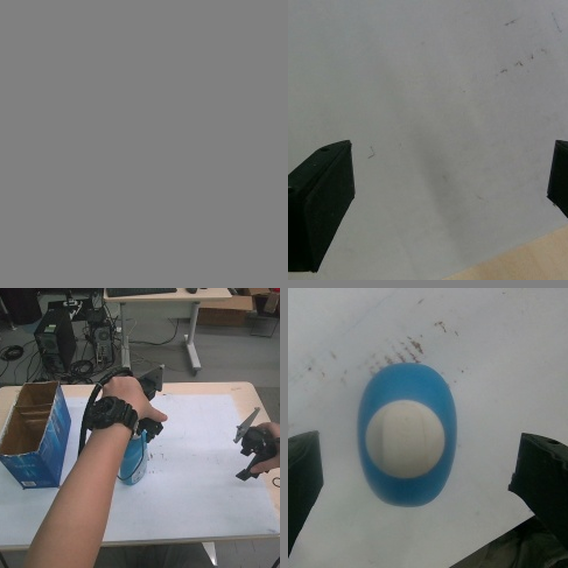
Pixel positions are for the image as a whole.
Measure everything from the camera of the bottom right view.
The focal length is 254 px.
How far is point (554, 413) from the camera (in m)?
0.28
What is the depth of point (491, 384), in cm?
28.2
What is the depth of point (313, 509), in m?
0.32
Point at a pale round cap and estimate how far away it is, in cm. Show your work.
Position in the image: (405, 439)
Edges: (365, 439), (444, 439)
Apparent size = 444 − 365 = 79 px
True size ≈ 3.3 cm
Distance = focal length × true size ÷ apparent size = 254 × 3.3 ÷ 79 = 10.6 cm
